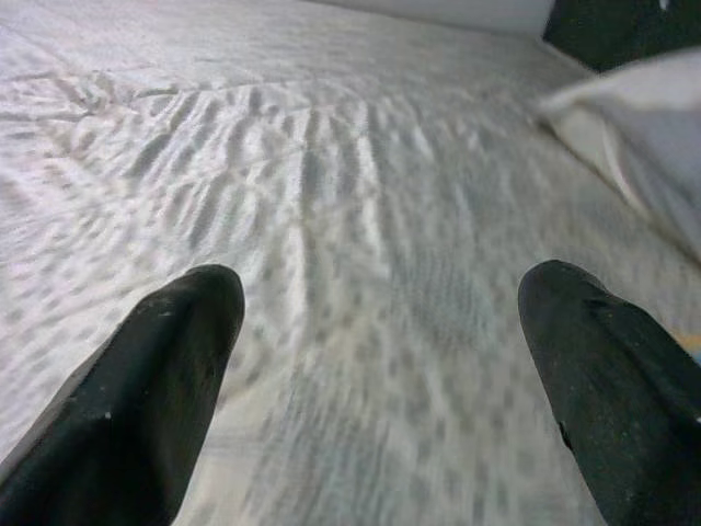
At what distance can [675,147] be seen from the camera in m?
0.431

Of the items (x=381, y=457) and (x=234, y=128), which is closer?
(x=381, y=457)

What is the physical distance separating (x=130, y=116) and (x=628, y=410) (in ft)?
1.679

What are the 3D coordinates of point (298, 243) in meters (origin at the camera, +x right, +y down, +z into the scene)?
(-0.041, -0.014, 0.333)

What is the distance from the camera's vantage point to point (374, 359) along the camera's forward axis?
0.258 metres

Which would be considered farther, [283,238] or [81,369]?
[283,238]

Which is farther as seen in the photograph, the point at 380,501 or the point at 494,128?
the point at 494,128

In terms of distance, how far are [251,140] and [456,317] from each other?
28.5 cm

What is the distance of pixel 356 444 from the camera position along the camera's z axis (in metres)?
0.215

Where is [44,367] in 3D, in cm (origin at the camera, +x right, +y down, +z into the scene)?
(-15.5, 5.3, 22.3)

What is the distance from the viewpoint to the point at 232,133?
46.7 cm

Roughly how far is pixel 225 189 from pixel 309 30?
66.6cm

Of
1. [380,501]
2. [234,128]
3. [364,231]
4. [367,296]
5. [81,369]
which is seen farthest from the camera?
[234,128]

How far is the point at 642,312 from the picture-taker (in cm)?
7.3

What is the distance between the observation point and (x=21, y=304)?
0.825ft

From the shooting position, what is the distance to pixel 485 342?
0.285 m

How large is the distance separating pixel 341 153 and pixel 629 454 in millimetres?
431

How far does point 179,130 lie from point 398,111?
28.9 cm

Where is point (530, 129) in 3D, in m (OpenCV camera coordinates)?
(0.252, -0.189, 0.632)

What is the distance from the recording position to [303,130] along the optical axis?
19.60 inches

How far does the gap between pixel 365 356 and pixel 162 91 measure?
43.9 cm

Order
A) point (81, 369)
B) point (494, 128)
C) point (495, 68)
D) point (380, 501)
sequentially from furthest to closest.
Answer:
1. point (495, 68)
2. point (494, 128)
3. point (380, 501)
4. point (81, 369)

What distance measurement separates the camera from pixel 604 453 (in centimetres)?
6.9
